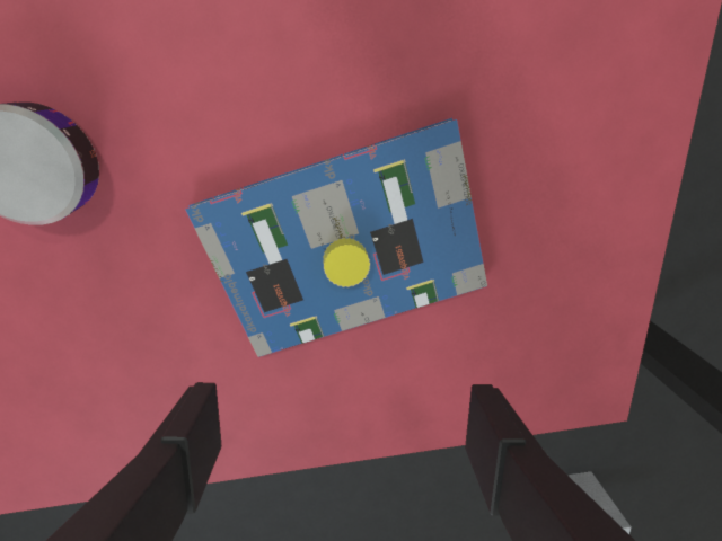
Looking through the camera, the book located at (334, 202) is about 14 inches away.
The depth of the can located at (25, 161) is 12 inches.
Pixel (79, 259) sits 14 inches from the camera.
Of pixel (464, 346) and the cap located at (345, 262), the one with the larger depth is pixel (464, 346).
